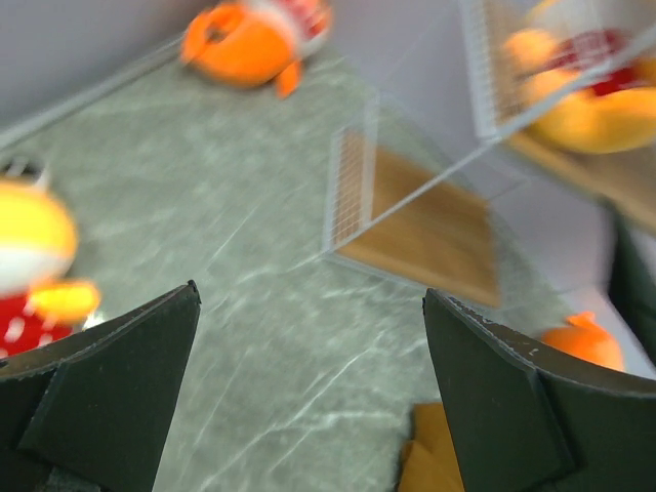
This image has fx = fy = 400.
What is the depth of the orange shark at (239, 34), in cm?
50.2
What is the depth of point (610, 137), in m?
0.289
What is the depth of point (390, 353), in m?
0.477
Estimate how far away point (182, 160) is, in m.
0.424
